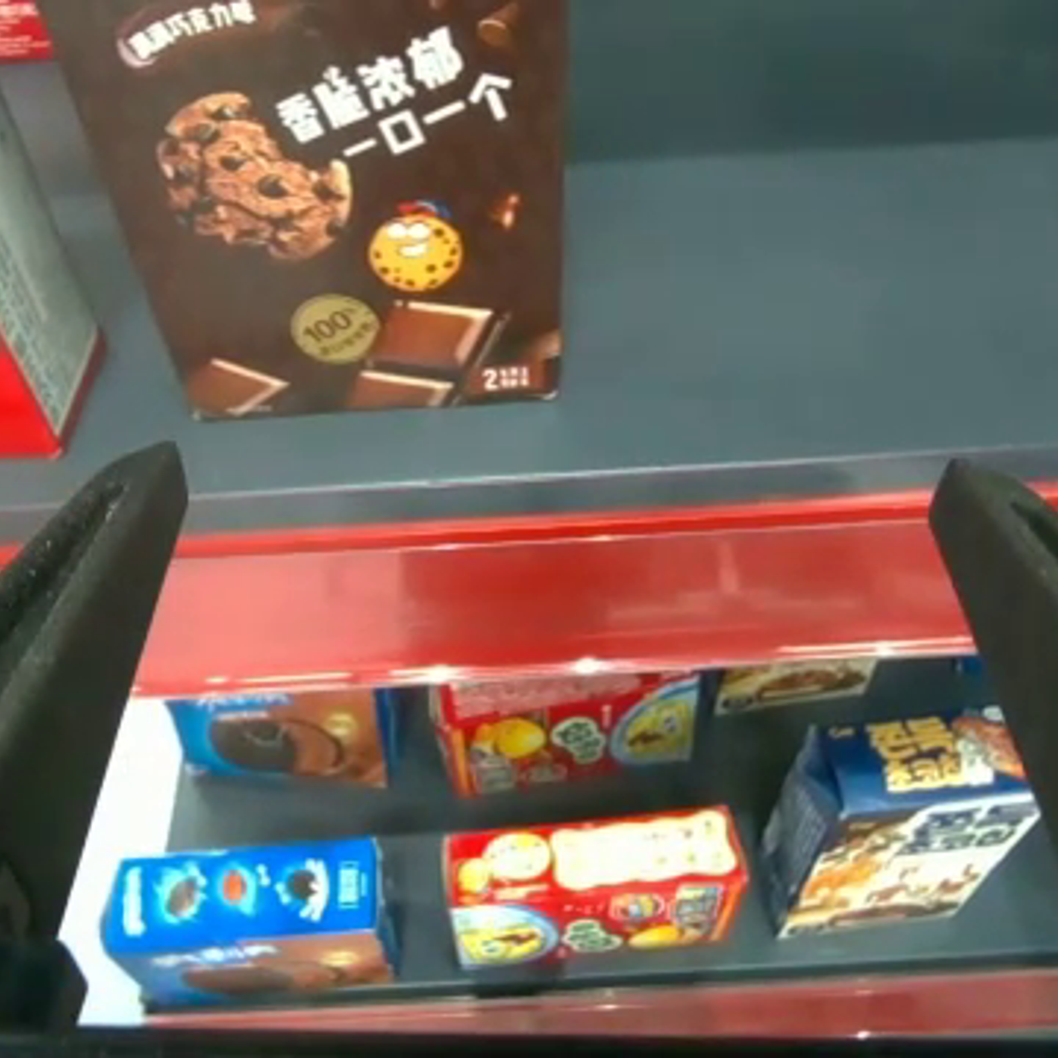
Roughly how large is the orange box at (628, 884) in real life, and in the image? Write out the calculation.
Real span ≈ 13.9 cm
Opposite edges: (450, 903), (745, 872)
Span in pixels = √((745 − 450)² + (903 − 872)²) = 297 px
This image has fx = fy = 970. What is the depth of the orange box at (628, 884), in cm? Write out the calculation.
Depth = focal length × real span ÷ span in pixels = 970 × 13.9 ÷ 297 = 45.4 cm
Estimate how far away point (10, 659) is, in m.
0.090
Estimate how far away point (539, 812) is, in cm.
54.2
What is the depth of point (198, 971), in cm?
45.5
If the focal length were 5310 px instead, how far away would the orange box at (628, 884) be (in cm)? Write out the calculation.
Depth = focal length × real span ÷ span in pixels = 5310 × 13.9 ÷ 297 = 248.5 cm
